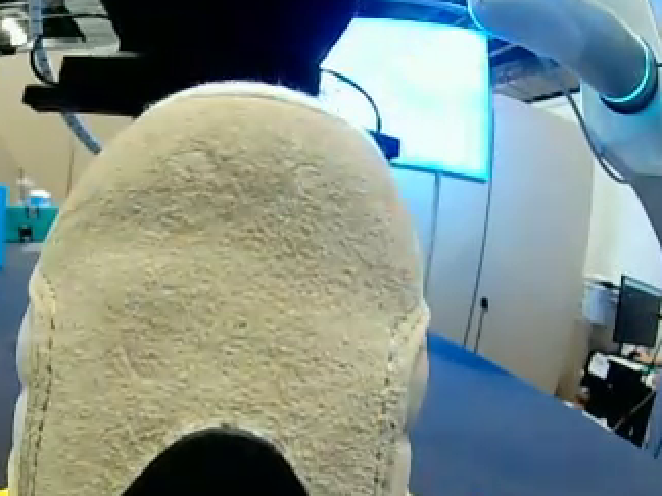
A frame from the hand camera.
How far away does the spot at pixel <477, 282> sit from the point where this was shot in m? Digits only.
2.42
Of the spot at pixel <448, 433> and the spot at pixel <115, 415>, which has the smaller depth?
spot at pixel <115, 415>
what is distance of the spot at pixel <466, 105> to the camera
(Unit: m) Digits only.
1.62
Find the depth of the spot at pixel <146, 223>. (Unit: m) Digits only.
0.05
